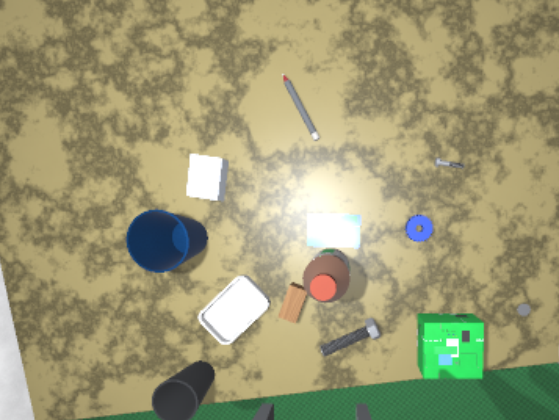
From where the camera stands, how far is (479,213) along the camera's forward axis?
1.741 feet

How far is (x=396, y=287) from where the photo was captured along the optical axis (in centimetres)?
55.4

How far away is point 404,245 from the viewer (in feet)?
1.82

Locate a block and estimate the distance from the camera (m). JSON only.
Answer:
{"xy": [293, 303], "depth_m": 0.561}

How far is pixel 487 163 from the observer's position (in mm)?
531

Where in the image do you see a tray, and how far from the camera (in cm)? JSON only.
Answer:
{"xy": [234, 309], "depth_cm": 60.6}

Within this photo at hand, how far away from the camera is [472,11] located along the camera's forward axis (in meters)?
0.54

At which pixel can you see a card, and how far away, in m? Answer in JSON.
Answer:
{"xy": [332, 231], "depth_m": 0.578}

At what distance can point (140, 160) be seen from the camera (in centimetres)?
64.6

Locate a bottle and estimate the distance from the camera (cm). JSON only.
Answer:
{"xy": [324, 282], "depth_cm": 40.3}

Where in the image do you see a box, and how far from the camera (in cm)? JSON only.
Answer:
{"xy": [450, 347], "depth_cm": 48.3}

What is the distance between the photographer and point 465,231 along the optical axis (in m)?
0.53

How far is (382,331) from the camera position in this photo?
21.92 inches

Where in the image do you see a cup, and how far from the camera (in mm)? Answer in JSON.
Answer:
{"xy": [165, 240], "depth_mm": 611}
